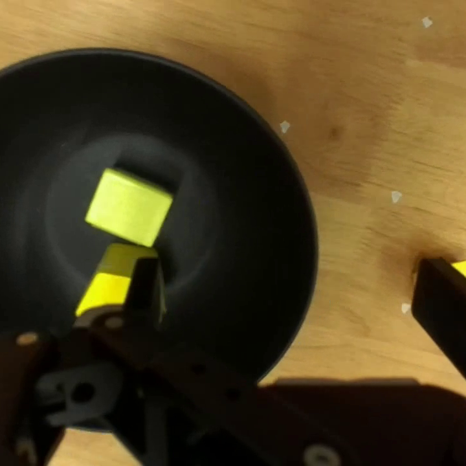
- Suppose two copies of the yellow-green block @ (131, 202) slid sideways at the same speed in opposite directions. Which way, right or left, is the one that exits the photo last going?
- right
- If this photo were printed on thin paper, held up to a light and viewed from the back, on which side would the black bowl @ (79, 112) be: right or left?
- right
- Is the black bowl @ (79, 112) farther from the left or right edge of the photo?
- right
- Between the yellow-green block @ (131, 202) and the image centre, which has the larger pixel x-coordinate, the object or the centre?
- the centre
